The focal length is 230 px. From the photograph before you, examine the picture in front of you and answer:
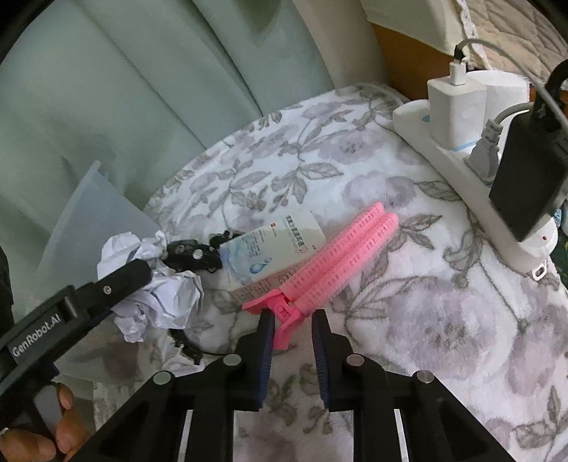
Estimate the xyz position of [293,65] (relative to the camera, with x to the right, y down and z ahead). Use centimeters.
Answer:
(1.3, -24.8, 28.0)

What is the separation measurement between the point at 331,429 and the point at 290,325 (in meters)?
0.076

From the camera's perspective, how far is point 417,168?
170 mm

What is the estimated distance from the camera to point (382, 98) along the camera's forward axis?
0.252 m

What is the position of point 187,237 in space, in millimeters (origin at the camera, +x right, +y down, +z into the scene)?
(-125, 7, 283)

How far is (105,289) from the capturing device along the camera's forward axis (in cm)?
10.2

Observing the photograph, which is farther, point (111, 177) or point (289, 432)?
point (111, 177)

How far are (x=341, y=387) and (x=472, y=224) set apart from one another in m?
0.143

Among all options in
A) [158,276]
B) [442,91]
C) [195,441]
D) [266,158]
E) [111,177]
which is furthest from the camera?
[111,177]

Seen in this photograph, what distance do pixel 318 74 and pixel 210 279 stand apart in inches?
13.02

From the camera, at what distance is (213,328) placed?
18.4 centimetres

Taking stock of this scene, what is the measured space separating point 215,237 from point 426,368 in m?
0.219

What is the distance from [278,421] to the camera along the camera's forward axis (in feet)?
0.377

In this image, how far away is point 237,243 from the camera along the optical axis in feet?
0.562

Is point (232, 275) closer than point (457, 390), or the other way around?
point (457, 390)

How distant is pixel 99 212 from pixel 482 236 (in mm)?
394

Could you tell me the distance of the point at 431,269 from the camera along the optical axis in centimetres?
12.6

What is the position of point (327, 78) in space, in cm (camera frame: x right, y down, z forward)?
(6.7, -24.6, 30.7)

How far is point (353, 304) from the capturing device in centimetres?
14.0

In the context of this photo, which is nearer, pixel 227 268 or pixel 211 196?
pixel 227 268

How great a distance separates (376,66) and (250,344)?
1.256ft

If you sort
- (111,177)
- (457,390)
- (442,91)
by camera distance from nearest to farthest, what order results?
(457,390) < (442,91) < (111,177)

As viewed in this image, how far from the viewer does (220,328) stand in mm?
181
